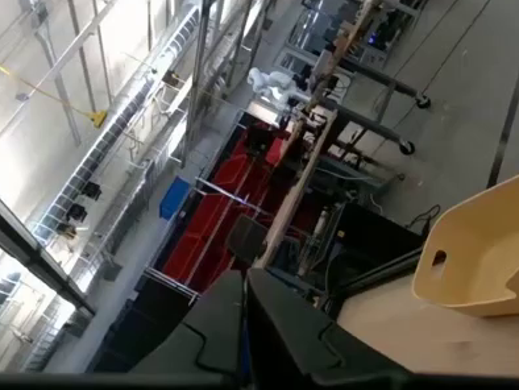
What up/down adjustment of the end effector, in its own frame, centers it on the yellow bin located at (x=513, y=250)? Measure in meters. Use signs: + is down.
0.122

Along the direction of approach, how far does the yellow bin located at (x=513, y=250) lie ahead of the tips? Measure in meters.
0.270

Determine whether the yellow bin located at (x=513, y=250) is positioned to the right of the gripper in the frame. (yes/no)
yes

